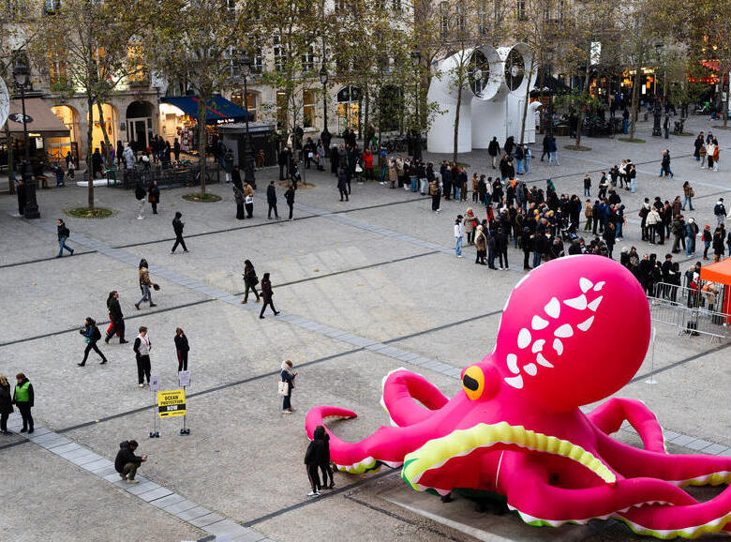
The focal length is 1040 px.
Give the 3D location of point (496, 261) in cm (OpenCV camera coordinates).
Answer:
(429, -32, 3406)

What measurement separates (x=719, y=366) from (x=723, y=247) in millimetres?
10189

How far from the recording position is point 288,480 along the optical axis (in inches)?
704

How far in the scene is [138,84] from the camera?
51875mm

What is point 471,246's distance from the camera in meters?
36.1

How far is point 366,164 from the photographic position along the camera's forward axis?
4669 centimetres

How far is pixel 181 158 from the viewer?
52.5 m

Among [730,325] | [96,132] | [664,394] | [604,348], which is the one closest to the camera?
[604,348]

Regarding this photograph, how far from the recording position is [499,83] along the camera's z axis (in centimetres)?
5134

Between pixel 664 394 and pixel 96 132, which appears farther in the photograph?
pixel 96 132

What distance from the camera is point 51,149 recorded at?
4994 cm

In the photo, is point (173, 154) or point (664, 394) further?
point (173, 154)

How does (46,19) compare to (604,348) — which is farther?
(46,19)

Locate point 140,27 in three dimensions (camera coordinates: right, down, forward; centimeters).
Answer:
(-877, -946, 4041)

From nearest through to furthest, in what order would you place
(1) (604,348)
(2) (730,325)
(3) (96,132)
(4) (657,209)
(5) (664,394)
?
(1) (604,348) < (5) (664,394) < (2) (730,325) < (4) (657,209) < (3) (96,132)

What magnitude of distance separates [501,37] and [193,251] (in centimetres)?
2648

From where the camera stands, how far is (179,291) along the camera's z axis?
29875mm

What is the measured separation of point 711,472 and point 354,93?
157ft

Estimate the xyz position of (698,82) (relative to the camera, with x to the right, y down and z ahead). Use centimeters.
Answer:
(2184, -1232, 6806)

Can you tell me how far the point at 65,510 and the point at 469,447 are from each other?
6.62 m

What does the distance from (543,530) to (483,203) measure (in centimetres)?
2725

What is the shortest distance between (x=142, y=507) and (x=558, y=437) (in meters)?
6.78

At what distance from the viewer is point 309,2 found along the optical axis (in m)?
44.4
